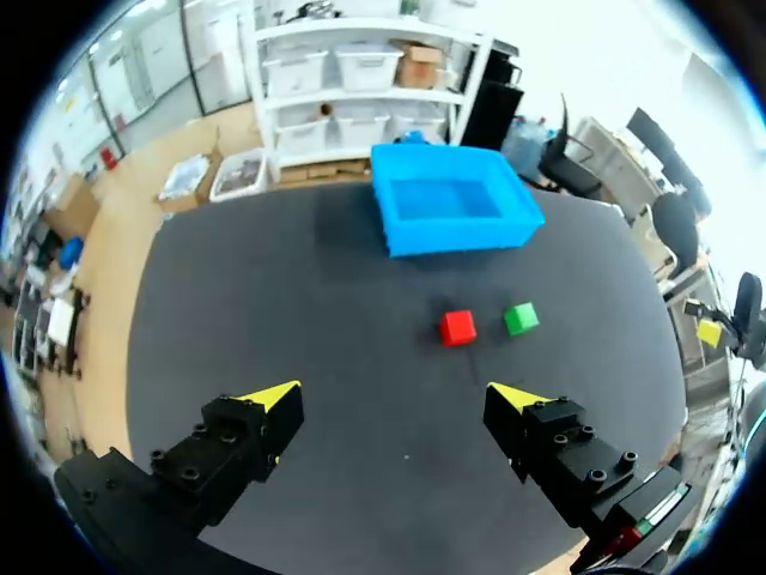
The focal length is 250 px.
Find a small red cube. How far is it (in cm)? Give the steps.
Pixel: (455, 325)
Opposite edges: (455, 312), (460, 345)
Size in pixels = sqrt((460 - 455)^2 + (345 - 312)^2) = 33 px
Actual size: about 3.7 cm
Depth = focal length * actual size / size in pixels = 250 * 3.7 / 33 = 28.0 cm
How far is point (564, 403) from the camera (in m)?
0.066
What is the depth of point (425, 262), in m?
0.333
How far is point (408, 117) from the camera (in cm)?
120.5
